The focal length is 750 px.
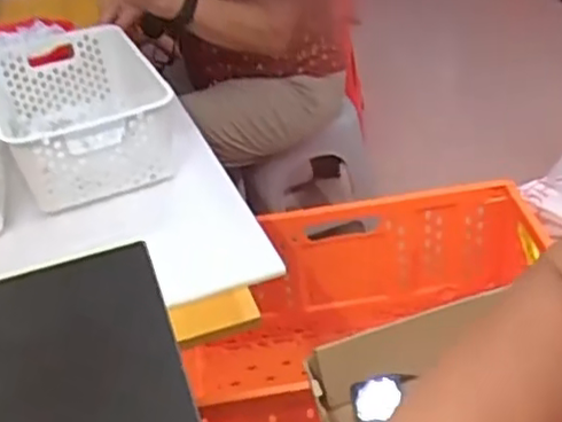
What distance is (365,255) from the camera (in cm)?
134.3

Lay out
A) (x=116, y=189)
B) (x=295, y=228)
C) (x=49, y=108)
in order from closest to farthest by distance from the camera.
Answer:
1. (x=116, y=189)
2. (x=49, y=108)
3. (x=295, y=228)

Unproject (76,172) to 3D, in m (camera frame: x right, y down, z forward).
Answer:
(-0.253, -0.047, 0.938)

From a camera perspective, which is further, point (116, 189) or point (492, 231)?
point (492, 231)

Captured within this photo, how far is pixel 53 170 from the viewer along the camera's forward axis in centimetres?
91.7

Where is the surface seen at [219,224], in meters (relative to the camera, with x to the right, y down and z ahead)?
(-0.081, 0.018, 0.994)

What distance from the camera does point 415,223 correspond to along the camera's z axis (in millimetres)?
1305

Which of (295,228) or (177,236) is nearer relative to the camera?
(177,236)

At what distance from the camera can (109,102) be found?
118.3cm

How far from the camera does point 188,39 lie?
4.284 feet

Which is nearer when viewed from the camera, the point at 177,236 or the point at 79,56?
the point at 177,236

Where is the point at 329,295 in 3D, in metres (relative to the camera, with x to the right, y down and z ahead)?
(0.092, 0.159, 1.397)

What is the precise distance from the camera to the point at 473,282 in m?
1.421

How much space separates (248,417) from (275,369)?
16.02 inches

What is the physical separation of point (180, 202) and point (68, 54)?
32.1 centimetres

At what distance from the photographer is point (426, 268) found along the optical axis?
54.21 inches

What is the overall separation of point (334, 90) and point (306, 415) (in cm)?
71.9

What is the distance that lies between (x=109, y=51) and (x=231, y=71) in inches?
11.82

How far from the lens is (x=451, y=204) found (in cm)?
128.4

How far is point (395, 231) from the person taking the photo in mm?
1314

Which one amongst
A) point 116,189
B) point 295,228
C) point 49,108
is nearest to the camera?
point 116,189

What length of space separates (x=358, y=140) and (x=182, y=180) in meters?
0.787

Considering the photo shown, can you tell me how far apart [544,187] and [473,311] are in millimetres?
587
